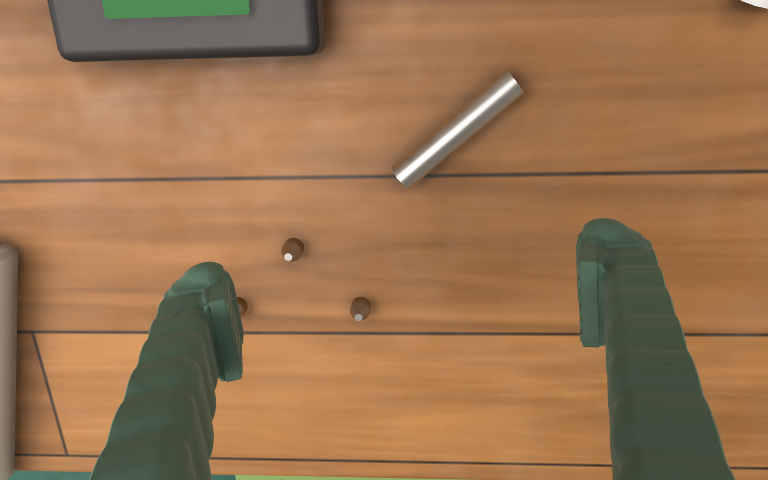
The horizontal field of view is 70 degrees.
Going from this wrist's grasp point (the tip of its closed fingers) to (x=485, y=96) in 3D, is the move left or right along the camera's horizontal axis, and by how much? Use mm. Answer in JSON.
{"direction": "right", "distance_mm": 58}

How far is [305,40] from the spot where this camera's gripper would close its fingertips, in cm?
18.4

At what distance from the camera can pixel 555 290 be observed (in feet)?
1.381

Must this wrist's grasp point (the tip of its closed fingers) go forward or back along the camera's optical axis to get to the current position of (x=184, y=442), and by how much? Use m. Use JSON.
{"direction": "back", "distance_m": 0.113}

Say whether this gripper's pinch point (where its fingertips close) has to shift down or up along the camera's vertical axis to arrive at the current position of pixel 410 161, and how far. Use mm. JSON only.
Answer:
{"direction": "up", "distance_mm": 73}

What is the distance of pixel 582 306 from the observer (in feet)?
0.622

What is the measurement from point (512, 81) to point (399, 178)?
0.097 meters

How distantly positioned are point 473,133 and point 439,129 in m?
0.023

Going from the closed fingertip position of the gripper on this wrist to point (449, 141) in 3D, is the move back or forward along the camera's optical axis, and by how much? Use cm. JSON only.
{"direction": "forward", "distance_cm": 13.4}

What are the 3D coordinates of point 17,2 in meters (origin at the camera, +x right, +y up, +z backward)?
(-0.249, 0.161, -0.370)

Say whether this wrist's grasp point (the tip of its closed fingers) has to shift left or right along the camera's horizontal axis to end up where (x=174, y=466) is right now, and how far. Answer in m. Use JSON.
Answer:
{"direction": "left", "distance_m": 0.050}

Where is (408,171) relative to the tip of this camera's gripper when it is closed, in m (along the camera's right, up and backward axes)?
(0.008, 0.067, -0.143)

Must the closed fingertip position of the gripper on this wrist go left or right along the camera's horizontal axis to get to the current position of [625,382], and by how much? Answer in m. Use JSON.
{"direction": "right", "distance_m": 0.043}

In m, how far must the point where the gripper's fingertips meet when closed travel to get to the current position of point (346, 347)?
0.230

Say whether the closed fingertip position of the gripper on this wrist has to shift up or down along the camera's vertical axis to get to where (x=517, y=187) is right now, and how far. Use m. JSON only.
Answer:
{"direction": "up", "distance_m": 0.057}

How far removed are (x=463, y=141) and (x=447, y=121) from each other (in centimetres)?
1.7

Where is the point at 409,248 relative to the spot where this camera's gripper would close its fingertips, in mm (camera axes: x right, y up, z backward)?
(11, 13, -183)

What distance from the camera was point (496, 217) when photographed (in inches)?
15.88

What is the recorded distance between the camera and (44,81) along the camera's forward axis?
1.270 ft

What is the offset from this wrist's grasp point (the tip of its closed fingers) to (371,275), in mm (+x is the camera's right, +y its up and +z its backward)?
(-18, -8, -192)
